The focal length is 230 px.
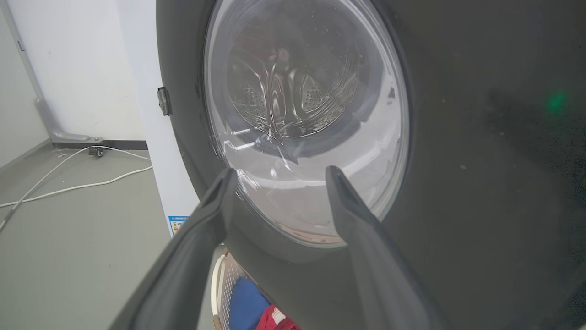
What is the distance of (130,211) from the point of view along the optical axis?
2.461 feet

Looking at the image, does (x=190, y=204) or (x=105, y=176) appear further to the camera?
(x=105, y=176)

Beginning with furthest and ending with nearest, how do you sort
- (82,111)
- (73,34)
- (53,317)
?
(82,111)
(73,34)
(53,317)

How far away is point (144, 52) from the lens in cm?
35.7

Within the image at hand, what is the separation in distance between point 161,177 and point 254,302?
336mm

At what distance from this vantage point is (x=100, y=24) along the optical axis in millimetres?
786

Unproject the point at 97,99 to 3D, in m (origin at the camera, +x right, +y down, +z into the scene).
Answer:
(-0.819, -0.258, 0.925)

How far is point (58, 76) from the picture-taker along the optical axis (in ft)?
2.810

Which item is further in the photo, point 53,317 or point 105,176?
point 105,176

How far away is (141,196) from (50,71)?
0.643 metres

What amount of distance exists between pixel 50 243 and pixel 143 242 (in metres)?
0.266

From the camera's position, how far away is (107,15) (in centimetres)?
77.0

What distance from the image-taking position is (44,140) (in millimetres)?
926

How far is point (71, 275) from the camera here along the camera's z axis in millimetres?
544

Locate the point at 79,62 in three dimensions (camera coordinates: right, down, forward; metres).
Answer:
(-0.827, -0.385, 0.842)

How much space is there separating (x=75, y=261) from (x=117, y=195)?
0.907 ft

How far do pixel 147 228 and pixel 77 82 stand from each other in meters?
0.703

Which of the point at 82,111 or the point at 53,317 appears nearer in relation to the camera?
the point at 53,317

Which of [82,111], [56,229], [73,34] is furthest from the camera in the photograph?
[82,111]

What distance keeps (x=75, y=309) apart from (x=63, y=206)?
42.5 cm

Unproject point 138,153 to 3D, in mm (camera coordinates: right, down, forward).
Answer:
(-718, -30, 1047)

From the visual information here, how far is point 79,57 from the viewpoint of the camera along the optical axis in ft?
2.734

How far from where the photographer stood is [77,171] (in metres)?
0.902
